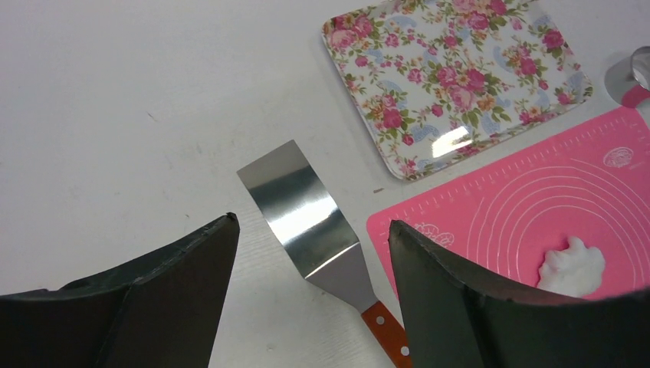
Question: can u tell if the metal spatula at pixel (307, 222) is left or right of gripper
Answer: That's left.

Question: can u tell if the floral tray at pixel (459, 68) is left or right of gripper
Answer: That's right.

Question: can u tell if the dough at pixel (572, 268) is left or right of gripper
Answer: That's right.

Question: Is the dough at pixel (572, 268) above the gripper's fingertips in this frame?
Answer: No.

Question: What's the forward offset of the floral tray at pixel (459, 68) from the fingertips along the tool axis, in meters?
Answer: Approx. 0.291 meters.

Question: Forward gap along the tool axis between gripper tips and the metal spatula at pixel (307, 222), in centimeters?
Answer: Roughly 11.0 centimeters.

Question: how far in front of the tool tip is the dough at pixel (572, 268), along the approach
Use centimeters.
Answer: Roughly 7.6 centimeters.

